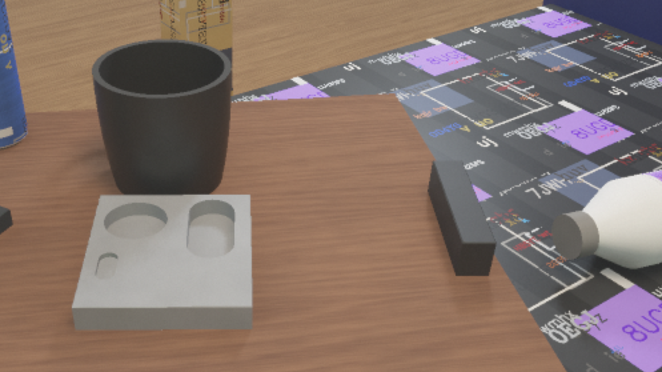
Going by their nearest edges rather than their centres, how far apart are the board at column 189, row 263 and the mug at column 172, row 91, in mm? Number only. 10
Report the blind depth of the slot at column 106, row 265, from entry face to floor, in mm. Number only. 3
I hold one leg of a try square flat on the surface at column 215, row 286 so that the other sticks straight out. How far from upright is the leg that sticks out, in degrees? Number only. 0
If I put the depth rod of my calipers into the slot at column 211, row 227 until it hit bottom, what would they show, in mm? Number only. 12
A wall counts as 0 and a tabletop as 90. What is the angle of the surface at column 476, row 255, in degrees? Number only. 0
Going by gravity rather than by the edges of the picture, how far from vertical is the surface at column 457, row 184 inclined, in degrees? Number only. 90
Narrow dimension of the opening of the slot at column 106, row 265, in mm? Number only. 12
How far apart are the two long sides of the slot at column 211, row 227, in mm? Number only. 32
